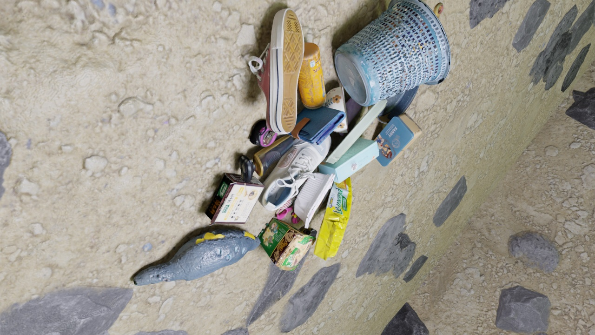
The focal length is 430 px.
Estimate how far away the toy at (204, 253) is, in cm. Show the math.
Edge pixels: (134, 283), (252, 234)
Physical size across the view ≈ 30.5 cm
Size in pixels = √((252 - 134)² + (283 - 234)²) = 128 px
Depth = focal length × physical size / size in pixels = 430 × 30.5 / 128 = 102.5 cm
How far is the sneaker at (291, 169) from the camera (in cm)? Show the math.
Edge pixels: (329, 136), (272, 211)
Physical size across the view ≈ 22.9 cm
Size in pixels = √((329 - 272)² + (211 - 136)²) = 94 px
Depth = focal length × physical size / size in pixels = 430 × 22.9 / 94 = 104.8 cm
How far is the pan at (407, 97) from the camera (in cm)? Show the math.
Edge pixels: (443, 6), (382, 123)
Physical size across the view ≈ 36.6 cm
Size in pixels = √((443 - 382)² + (123 - 6)²) = 132 px
Depth = focal length × physical size / size in pixels = 430 × 36.6 / 132 = 119.2 cm
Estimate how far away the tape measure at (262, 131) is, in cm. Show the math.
Edge pixels: (253, 124), (270, 145)
Physical size across the view ≈ 5.9 cm
Size in pixels = √((270 - 253)² + (145 - 124)²) = 27 px
Depth = focal length × physical size / size in pixels = 430 × 5.9 / 27 = 94.0 cm
